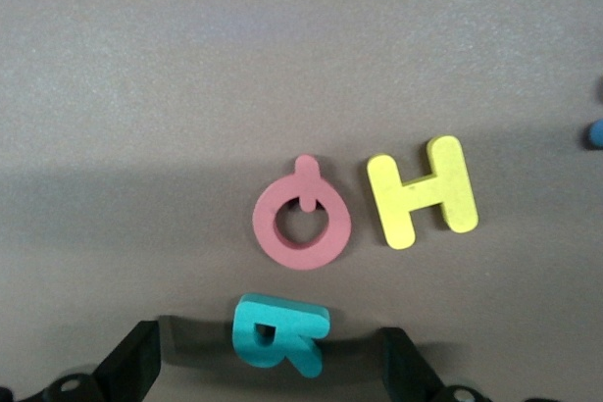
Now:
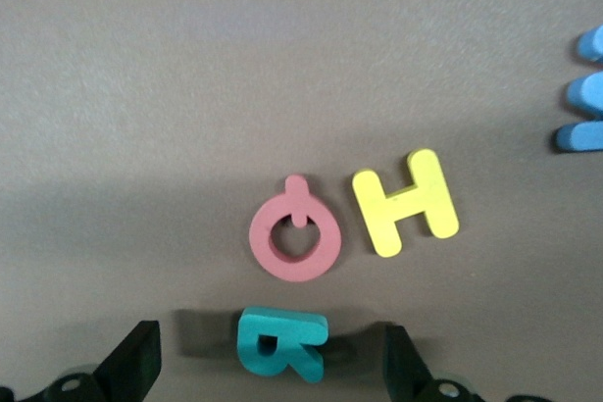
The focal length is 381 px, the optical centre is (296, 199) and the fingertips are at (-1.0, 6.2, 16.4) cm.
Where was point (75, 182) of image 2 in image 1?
[72, 169]
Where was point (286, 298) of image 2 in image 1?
[288, 287]
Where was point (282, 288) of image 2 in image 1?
[284, 276]
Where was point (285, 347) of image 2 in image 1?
[283, 338]
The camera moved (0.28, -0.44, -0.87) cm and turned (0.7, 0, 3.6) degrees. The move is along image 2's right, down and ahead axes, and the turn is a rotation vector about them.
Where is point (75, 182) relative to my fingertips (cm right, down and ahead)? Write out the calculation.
Match in image 1: (72, 169)
Lens distortion: small
With the camera's turn undone = (72, 169) rotated by (-0.7, 0, -3.6) degrees = (71, 188)
Disparity in y = 188 - 182 = 6 px, too small to triangulate
Depth ~ 14.4 cm
Right of the camera = (x - centre x) * depth / focal length = (75 - 296) * 14.4 / 381 = -8.4 cm
Down from the camera = (y - centre y) * depth / focal length = (182 - 199) * 14.4 / 381 = -0.6 cm
Offset = (right, down, depth) - fingertips = (-8.4, -0.6, 14.4) - (-1.0, 6.2, 16.4) = (-7.4, -6.8, -2.0) cm
Would closing now pinch that exact spot? no
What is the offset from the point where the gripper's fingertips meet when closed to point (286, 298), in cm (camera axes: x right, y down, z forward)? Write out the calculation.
Match in image 1: (288, 287)
Lens distortion: small
With the camera's turn undone = (288, 287) rotated by (-0.7, 0, -3.6) degrees = (294, 292)
Disparity in x = 294 - 286 = 8 px, too small to triangulate
Depth ~ 14.5 cm
Right of the camera = (x - centre x) * depth / focal length = (286 - 296) * 14.5 / 381 = -0.4 cm
Down from the camera = (y - centre y) * depth / focal length = (298 - 199) * 14.5 / 381 = 3.8 cm
Offset = (right, down, depth) - fingertips = (-0.4, 3.8, 14.5) - (-1.0, 6.2, 16.4) = (0.6, -2.4, -1.9) cm
Would closing now pinch that exact spot? no
